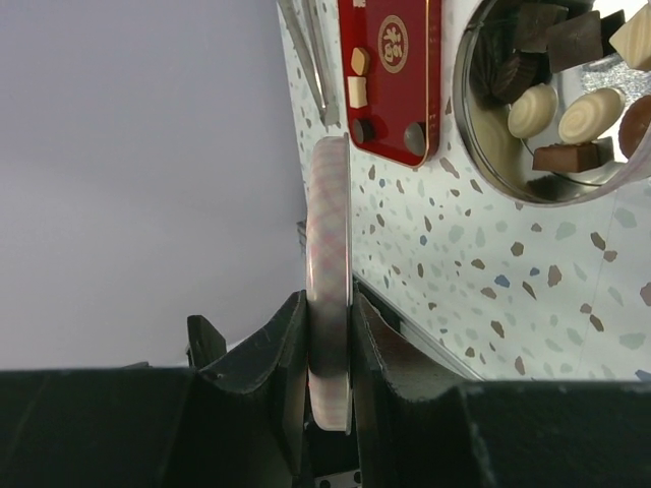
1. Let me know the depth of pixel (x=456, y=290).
45.4 cm
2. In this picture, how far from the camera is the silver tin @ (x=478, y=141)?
29.2 cm
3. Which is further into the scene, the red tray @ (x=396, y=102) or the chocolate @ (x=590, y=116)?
the red tray
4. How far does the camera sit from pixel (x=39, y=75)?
60.6 cm
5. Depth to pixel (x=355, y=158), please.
57.5 cm
